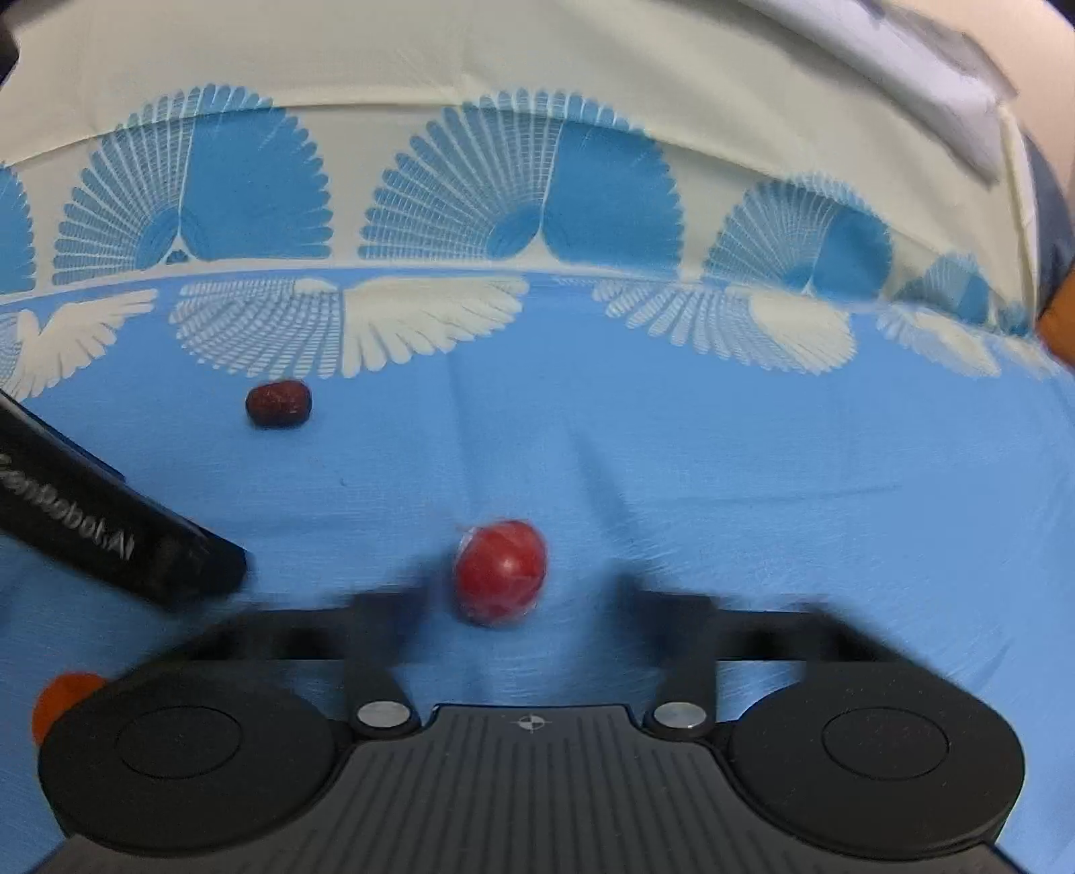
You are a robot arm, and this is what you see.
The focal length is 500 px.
Q1. To drag a selection box from the center of the red fruit at 502,563 to the center of the small dark fruit at 274,405 in top-origin pixel coordinates, would the y displacement be negative or positive? Format: JSON
A1. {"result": "negative"}

Q2. A scanner reads this picture one horizontal line at a time, beginning with the bottom line. Which of the red fruit at 502,563 or the small dark fruit at 274,405 does it reach first? Format: JSON
A2. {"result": "the red fruit"}

Q3. Starting at the small dark fruit at 274,405 in the picture, which horizontal direction leads toward the red fruit at 502,563, right or left? Format: JSON
A3. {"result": "right"}

Q4. Which edge of the image, right or left, should be trimmed inward to remove the red fruit at 502,563 while keeping the small dark fruit at 274,405? Format: JSON
A4. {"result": "right"}

